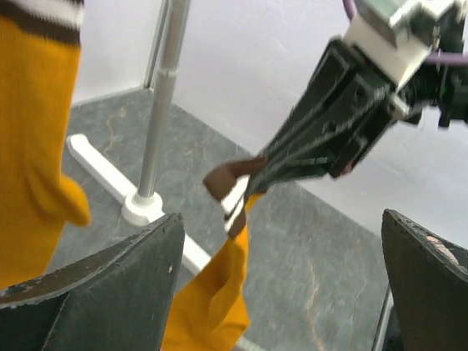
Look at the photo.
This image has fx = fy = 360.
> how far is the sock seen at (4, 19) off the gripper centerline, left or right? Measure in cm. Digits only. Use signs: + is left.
14
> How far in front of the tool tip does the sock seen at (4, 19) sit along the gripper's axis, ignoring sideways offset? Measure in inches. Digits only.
4
